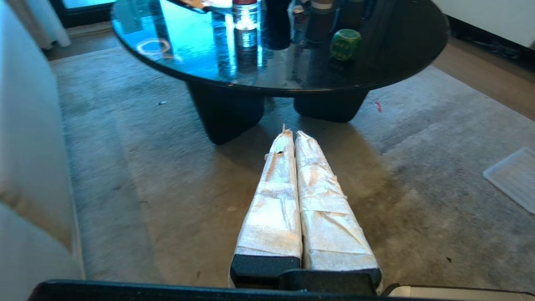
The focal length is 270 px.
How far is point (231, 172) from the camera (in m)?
0.941
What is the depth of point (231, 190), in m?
0.892
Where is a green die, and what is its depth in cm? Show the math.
Pixel: (346, 41)
Opposite edges: (337, 59), (352, 29)
Size in pixels = sqrt((352 - 337)^2 + (59 - 29)^2) = 34 px
Real size: about 6.8 cm
Depth = focal length * real size / size in pixels = 270 * 6.8 / 34 = 54.0 cm
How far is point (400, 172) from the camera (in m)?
0.962
